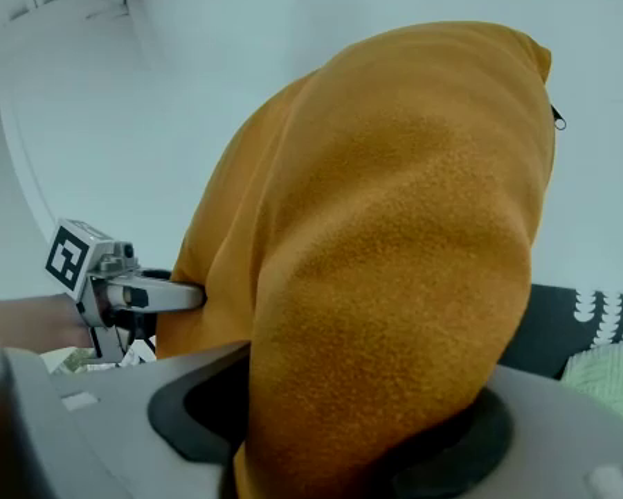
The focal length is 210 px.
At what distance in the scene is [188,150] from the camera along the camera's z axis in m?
1.170

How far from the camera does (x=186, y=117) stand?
0.951 m

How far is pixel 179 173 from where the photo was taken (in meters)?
1.195

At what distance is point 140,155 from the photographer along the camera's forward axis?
1054 millimetres

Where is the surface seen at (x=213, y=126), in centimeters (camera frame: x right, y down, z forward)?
(-45.8, -56.3, 84.2)

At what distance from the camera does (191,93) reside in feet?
2.611

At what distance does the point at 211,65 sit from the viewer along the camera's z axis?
62.6 centimetres

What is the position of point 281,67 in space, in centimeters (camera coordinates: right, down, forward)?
(-9.3, -52.0, 48.2)

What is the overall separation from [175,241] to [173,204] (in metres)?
0.240

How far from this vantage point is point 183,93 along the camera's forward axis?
2.750 feet

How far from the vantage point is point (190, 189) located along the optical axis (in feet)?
4.033

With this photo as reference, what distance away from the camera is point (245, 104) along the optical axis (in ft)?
2.133

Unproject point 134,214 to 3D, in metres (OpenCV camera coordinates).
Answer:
(-1.100, -0.213, 1.086)
